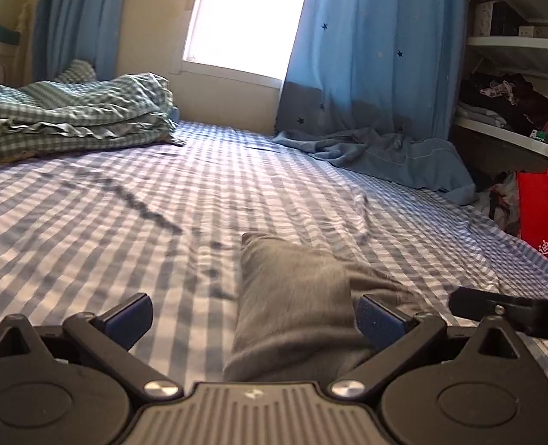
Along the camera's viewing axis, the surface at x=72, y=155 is 63.1 cm out.
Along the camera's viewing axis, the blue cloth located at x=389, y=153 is 142.2 cm out.
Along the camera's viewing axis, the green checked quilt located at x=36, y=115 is 53.0 cm out.
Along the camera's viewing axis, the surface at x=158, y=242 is 39.5 cm out.
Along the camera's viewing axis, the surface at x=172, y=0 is 115.2 cm out.
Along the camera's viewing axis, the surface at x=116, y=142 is 73.4 cm out.
